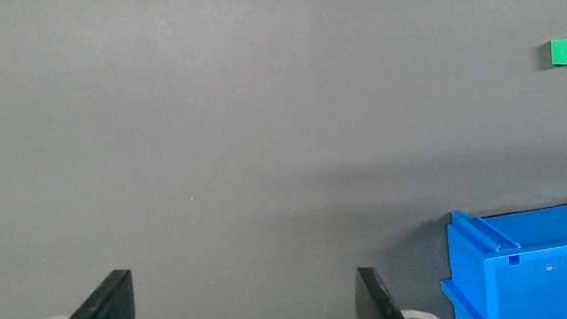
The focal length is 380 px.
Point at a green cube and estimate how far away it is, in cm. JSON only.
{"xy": [565, 49], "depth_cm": 52.4}
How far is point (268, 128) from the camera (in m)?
0.576
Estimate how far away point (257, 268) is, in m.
0.621
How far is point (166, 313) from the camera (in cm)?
64.0
